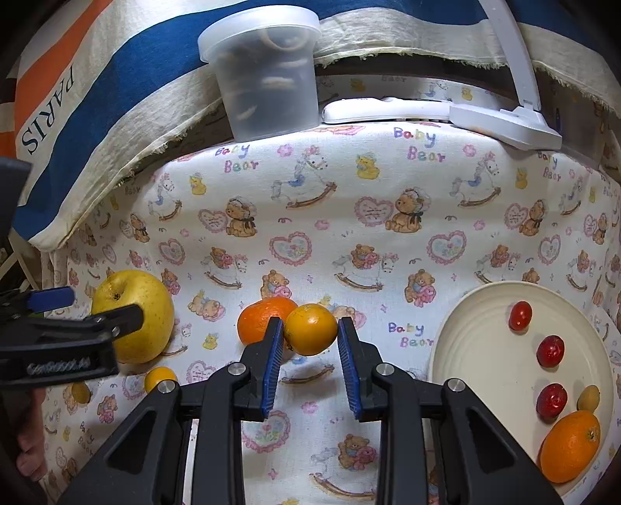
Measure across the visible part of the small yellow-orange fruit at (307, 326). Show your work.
Real size ≈ 2.6 cm
Edge pixels: (295, 308), (324, 350)
Size in pixels = √((324 − 295)² + (350 − 308)²) = 51 px
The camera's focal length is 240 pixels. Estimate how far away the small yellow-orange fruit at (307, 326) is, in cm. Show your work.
Depth = focal length × real size / size in pixels = 240 × 2.6 / 51 = 12.2 cm
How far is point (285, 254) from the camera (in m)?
0.205
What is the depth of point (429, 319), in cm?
18.2
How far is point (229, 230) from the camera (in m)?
0.197
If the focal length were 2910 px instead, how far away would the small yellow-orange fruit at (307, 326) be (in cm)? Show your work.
Depth = focal length × real size / size in pixels = 2910 × 2.6 / 51 = 148.4 cm
